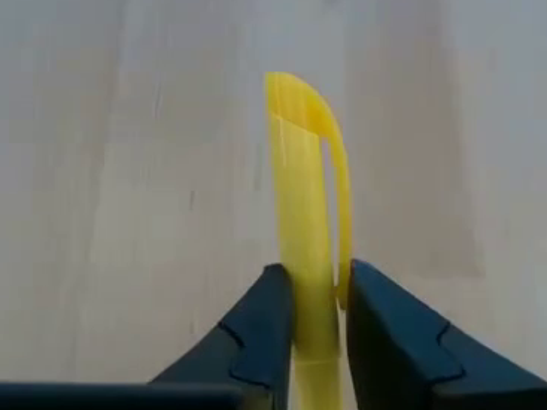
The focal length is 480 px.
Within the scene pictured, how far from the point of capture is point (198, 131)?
186mm

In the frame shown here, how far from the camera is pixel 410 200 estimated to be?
0.618 feet

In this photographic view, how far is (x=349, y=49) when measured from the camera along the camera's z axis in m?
0.208

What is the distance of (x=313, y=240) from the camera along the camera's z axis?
0.104 metres

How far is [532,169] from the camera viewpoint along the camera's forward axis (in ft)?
0.657

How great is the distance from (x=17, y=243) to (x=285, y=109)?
111 millimetres

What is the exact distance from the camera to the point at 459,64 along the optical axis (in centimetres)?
21.2

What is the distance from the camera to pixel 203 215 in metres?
0.174

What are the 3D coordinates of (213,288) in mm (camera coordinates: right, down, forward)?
(-21, 29, 166)

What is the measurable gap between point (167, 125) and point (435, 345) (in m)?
0.142

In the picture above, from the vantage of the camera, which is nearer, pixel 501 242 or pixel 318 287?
pixel 318 287

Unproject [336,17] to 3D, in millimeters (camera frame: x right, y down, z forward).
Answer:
(27, -83, 213)

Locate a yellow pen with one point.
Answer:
(301, 184)

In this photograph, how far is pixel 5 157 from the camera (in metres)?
0.172

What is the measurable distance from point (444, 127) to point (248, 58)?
0.086 metres

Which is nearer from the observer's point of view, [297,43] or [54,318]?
[54,318]

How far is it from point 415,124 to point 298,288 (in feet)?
0.395

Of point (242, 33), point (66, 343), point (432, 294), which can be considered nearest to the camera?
point (66, 343)
